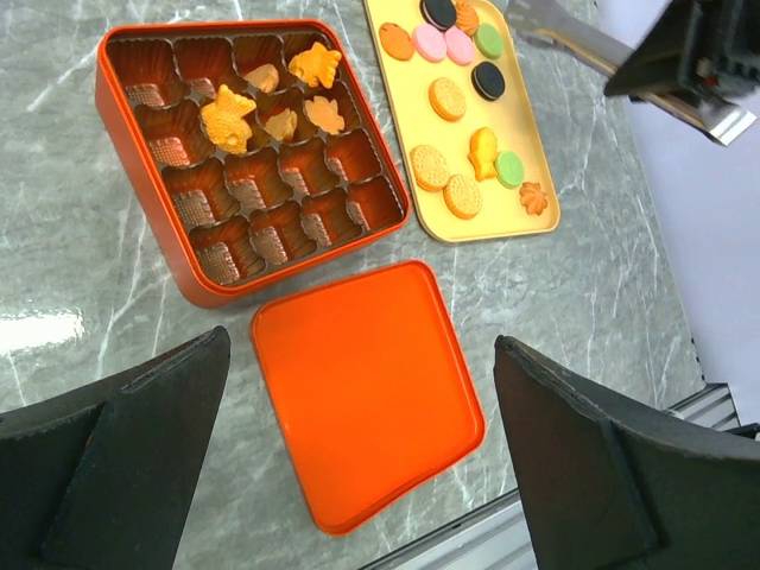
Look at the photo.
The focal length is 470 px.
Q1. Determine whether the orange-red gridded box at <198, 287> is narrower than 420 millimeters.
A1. Yes.

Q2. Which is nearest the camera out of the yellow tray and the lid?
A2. The lid.

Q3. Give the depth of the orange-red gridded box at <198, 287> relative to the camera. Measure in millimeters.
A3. 297 millimeters.

